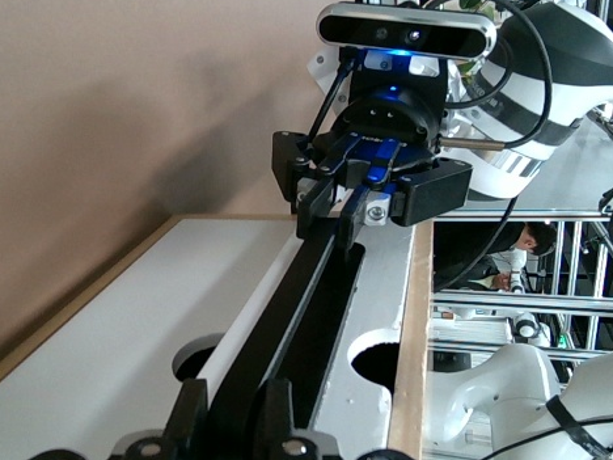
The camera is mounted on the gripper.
> distance from the point at x=449, y=448 to the handle at x=301, y=290? (Unit: cm) Answer in a sentence.
The direct distance between the point at x=449, y=448 and the handle at x=301, y=290 works out to 80.9 cm.
> Which sits in front relative to the camera, the point at x=401, y=9 or the handle at x=301, y=290? Answer in a sentence.
Of the point at x=401, y=9 and the handle at x=301, y=290, nearest the camera position is the handle at x=301, y=290.
> Out of the point at x=449, y=448 and the point at x=322, y=57, which is closer in? Answer in a sentence.
Out of the point at x=449, y=448 and the point at x=322, y=57, closest to the camera is the point at x=322, y=57.
